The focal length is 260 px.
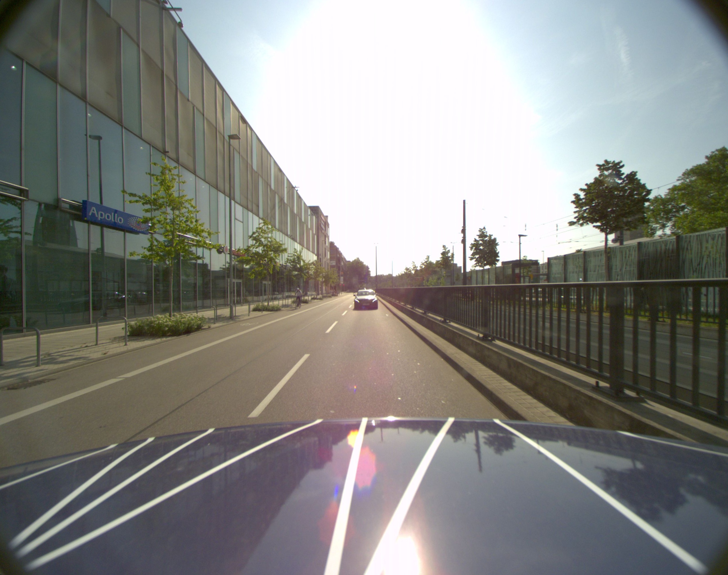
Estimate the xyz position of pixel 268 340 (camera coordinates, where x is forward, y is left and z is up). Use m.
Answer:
(8.59, 3.26, -1.70)

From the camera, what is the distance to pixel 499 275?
2021cm

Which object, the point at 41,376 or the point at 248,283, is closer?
the point at 41,376

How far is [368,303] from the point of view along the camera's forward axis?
19810mm

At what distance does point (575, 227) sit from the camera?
10.5 meters

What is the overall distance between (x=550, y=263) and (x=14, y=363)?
21031 mm

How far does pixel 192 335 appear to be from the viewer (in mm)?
9924

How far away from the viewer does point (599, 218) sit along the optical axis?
396 inches

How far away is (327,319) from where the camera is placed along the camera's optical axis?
45.9ft

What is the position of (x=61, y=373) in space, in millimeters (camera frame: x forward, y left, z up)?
(5648, 6712, -1827)

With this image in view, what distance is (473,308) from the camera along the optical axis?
17.1 ft

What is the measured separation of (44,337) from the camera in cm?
889

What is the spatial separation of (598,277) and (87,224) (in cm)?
2176

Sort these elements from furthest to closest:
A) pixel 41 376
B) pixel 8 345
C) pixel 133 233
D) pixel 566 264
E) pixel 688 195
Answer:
1. pixel 688 195
2. pixel 566 264
3. pixel 133 233
4. pixel 8 345
5. pixel 41 376

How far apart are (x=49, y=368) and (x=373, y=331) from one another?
8.60m

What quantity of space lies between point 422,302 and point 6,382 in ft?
35.0

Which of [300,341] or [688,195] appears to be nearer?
[300,341]

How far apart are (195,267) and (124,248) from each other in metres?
4.86

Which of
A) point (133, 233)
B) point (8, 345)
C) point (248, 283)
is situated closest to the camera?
point (8, 345)

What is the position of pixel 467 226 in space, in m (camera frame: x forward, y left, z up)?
(24.86, -9.94, 6.24)

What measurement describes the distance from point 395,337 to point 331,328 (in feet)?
10.8

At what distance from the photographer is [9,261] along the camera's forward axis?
9.90 metres
